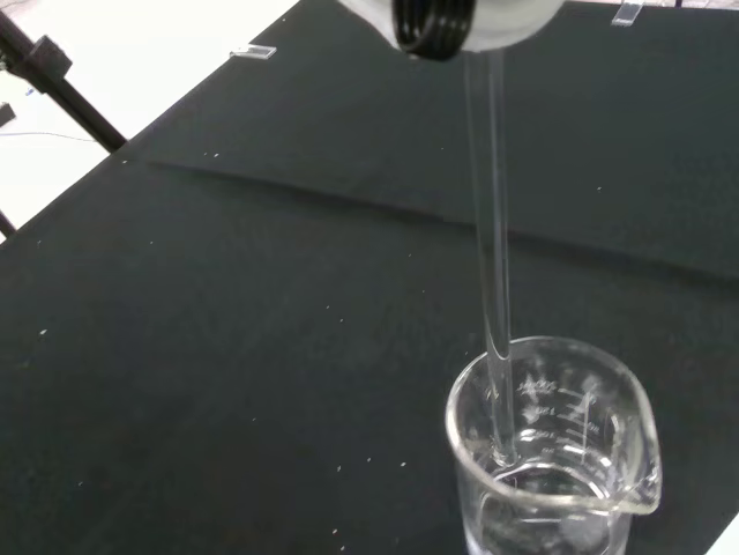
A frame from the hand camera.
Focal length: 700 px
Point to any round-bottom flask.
I can't see the round-bottom flask here.
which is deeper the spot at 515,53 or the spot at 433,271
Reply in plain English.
The spot at 515,53.
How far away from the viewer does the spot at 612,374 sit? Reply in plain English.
Somewhere near 24.8 cm.
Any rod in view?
yes
